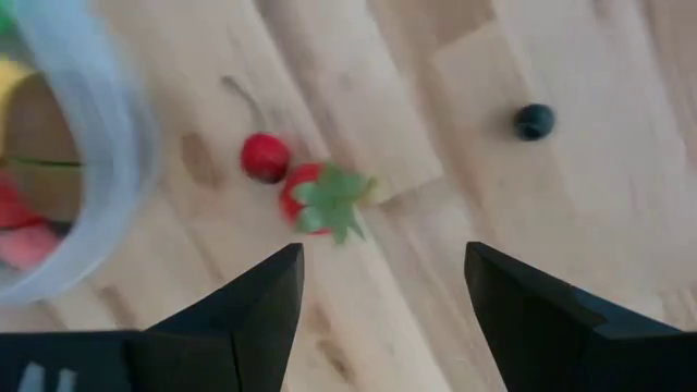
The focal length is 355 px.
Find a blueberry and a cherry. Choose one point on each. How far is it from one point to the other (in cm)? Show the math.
Blueberry: pixel (535, 121), depth ≈ 13.7 cm
Cherry: pixel (264, 156), depth ≈ 15.5 cm
Gap across the image ≈ 11.0 cm
Depth gap = 15.5 - 13.7 = 1.8 cm
Distance = √(gap across the image² + depth gap²) = √(11.0² + 1.8²) = 11.1 cm
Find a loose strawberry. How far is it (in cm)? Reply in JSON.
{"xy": [316, 200], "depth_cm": 13.8}
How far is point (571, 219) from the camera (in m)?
0.153
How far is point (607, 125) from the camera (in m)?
0.141
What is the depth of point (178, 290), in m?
0.205
